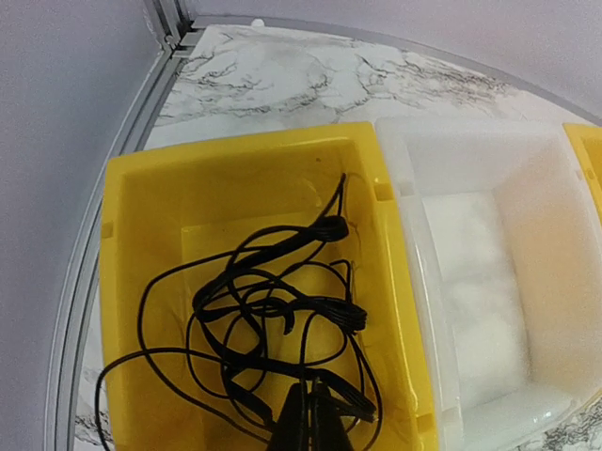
Is it more than 10 inches from the camera to the white bin near x=489, y=160? (Y/N)
N.
Does the spot at pixel x=501, y=84 appear closer to the camera than the spot at pixel x=108, y=215 in this picture? (Y/N)
N.
Let me know the depth of the spot at pixel x=81, y=85. Give it in inches.
7.8
Which lies at the greater depth: the spot at pixel x=390, y=284 or the spot at pixel x=174, y=260?
spot at pixel x=174, y=260
what is distance of the spot at pixel x=544, y=365 to the camera
Give it in inches.
6.2
So how far away from us is the spot at pixel x=229, y=41 in this picture (inches)?
9.7
